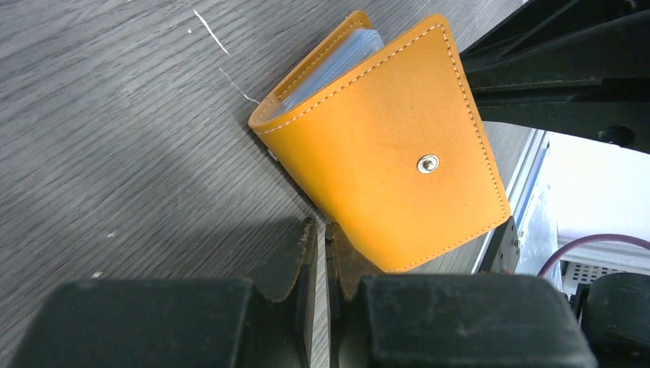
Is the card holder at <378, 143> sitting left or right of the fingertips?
Right, as far as I can tell.
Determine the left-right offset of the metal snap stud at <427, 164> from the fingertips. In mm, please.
Something like 43 mm to the right.
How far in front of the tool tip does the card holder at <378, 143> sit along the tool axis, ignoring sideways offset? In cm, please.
The card holder at <378, 143>: 0.8 cm.
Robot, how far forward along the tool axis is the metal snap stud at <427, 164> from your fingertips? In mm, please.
The metal snap stud at <427, 164> is 8 mm ahead.
